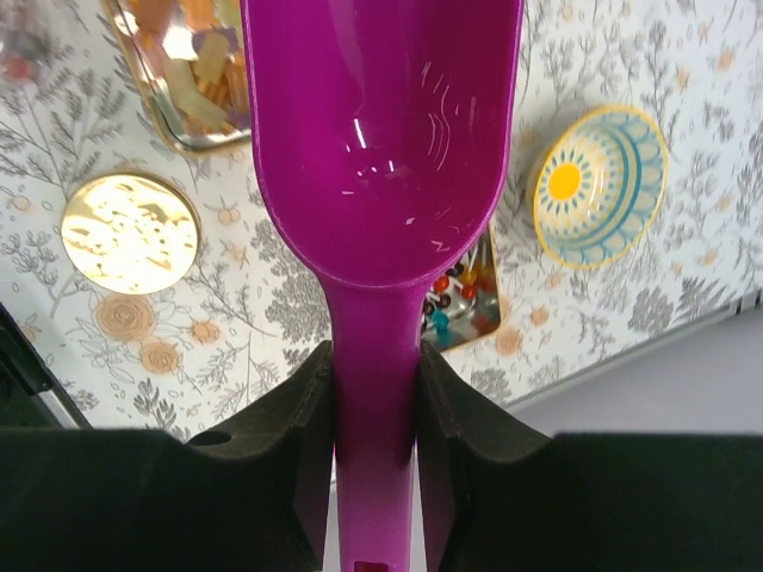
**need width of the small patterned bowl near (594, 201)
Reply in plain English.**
Width-wise, the small patterned bowl near (594, 201) comes in at 0.122 m.

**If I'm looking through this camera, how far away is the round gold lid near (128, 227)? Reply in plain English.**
The camera sees the round gold lid near (128, 227) at a depth of 0.307 m.

